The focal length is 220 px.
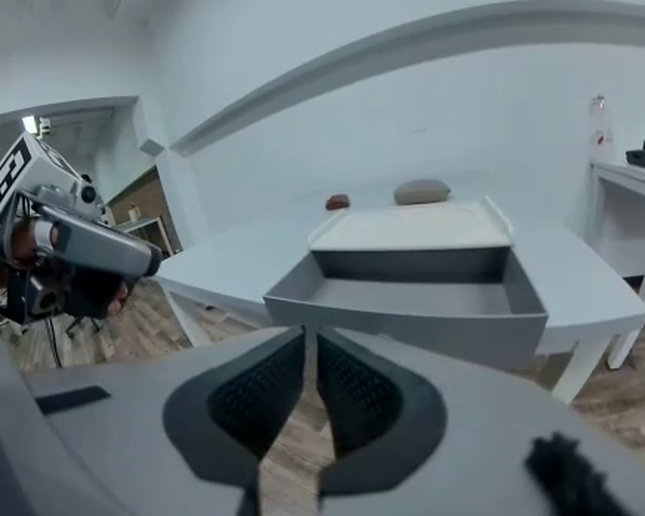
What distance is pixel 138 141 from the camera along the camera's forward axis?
5.718ft

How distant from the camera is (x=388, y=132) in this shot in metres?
1.04

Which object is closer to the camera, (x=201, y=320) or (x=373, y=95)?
(x=373, y=95)

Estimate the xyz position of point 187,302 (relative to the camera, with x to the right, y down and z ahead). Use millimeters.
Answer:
(-417, 151, 636)

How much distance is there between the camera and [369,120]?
3.443ft

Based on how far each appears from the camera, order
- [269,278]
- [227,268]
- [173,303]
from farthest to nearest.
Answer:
[173,303] > [227,268] > [269,278]

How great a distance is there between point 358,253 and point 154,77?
2.81 metres

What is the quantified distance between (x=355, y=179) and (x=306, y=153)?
365 millimetres

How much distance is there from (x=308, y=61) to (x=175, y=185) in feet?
5.93

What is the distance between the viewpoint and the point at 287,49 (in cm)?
88.8

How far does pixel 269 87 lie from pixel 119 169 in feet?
12.67

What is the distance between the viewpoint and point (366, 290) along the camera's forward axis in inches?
11.08

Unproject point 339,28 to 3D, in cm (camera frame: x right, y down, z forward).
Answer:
(10.4, -109.5, 73.8)

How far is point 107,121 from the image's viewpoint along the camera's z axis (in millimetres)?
2569

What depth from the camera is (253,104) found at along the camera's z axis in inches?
51.11

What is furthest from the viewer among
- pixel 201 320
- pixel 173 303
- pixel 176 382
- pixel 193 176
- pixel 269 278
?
pixel 193 176

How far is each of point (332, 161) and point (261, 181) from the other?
620 mm

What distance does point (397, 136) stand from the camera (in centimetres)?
103.2

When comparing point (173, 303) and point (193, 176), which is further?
point (193, 176)

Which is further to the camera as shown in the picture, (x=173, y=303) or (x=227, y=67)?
(x=227, y=67)

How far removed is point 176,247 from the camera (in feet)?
9.66

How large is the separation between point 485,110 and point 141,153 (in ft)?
12.13

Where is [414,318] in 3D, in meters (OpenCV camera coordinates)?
(0.067, 0.046, 0.160)
